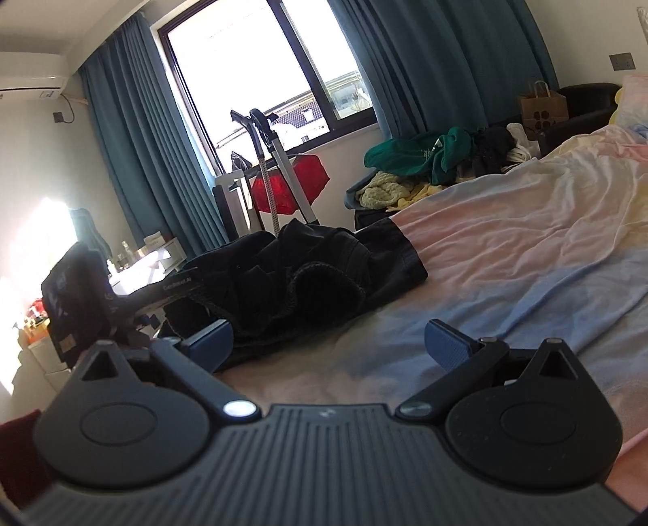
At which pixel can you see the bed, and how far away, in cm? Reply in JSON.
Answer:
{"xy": [506, 251], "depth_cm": 40.4}

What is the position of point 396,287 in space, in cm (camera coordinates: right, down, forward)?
(9.3, 4.8, 41.7)

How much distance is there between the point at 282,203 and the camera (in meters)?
1.47

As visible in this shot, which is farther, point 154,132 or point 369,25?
point 154,132

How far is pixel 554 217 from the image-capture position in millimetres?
413

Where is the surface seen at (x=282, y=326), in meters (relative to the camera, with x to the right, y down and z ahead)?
(-0.063, 0.098, 0.392)

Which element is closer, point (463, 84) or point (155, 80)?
point (463, 84)

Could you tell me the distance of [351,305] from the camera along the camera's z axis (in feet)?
1.28

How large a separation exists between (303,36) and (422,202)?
172.5 cm

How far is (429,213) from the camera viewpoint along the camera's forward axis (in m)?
0.59

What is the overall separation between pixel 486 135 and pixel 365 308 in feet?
3.76

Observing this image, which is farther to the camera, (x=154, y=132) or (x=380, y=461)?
(x=154, y=132)

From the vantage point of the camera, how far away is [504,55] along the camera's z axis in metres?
1.32

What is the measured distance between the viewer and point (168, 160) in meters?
1.84

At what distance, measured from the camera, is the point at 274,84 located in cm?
182.1

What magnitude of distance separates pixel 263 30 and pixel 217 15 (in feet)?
1.45

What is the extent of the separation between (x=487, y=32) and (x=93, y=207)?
282.8 centimetres

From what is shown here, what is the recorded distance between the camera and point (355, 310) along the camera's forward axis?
39.7 cm
